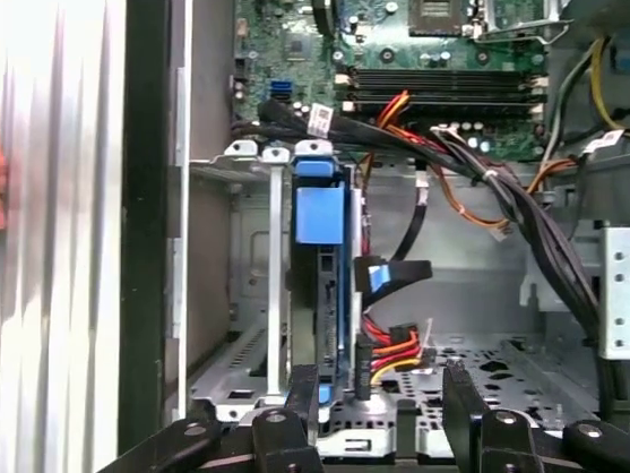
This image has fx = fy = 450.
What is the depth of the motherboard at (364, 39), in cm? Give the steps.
True size ≈ 24.2 cm
Edge pixels: (236, 36), (545, 45)
Apparent size = √((545 - 236)² + (45 - 36)²) = 309 px
Depth = focal length · true size / apparent size = 450 · 24.2 / 309 = 35.2 cm
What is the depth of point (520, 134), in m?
0.350
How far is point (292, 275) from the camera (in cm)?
21.3
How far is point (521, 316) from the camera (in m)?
0.364
